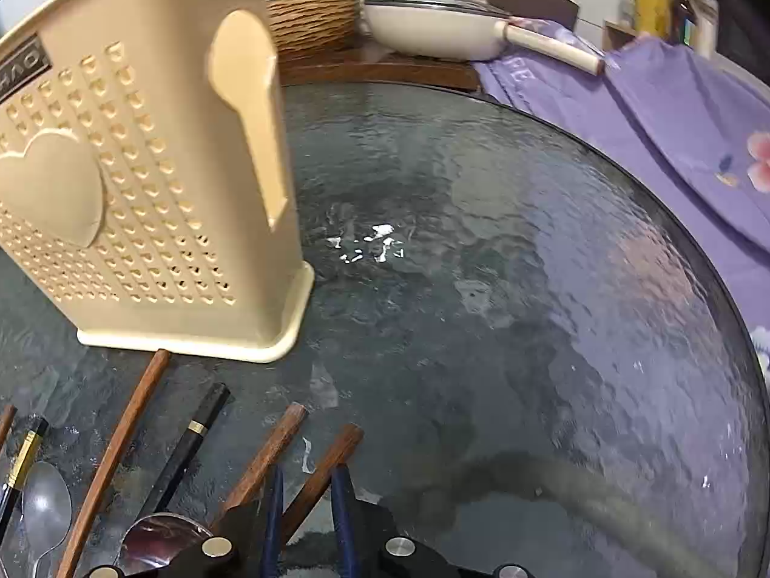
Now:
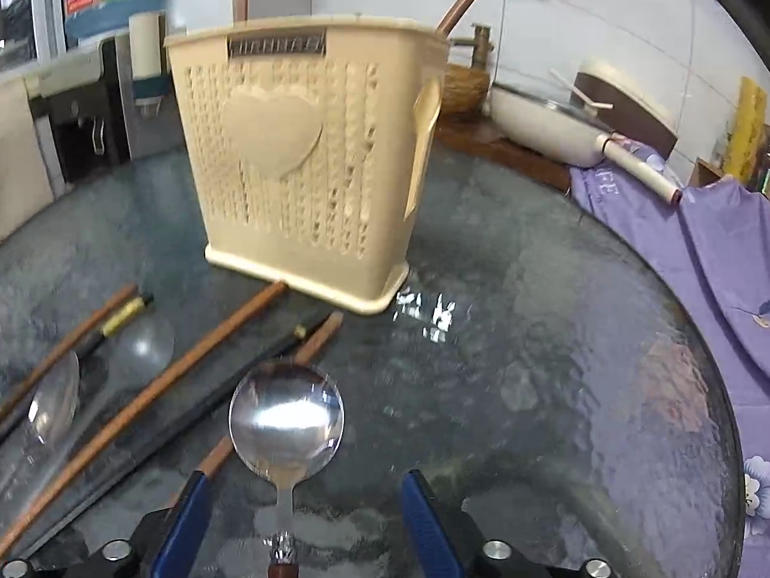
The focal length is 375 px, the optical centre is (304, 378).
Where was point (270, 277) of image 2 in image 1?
[149, 348]
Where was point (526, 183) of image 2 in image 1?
[431, 94]
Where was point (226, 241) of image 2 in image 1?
[88, 320]
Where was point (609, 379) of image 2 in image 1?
[601, 330]
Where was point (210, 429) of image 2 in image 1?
out of view
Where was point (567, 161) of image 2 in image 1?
[467, 58]
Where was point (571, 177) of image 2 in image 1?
[478, 73]
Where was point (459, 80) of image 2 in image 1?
[325, 8]
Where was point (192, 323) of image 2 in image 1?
[84, 442]
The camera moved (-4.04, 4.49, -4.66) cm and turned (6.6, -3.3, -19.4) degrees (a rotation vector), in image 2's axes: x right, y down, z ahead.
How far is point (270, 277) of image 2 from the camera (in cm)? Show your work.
In image 1: (149, 348)
Lens distortion: too large to triangulate
Estimated depth ≈ 22.8 cm
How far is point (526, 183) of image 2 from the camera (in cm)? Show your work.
In image 1: (431, 94)
Lens distortion: too large to triangulate
Estimated depth ≈ 41.2 cm
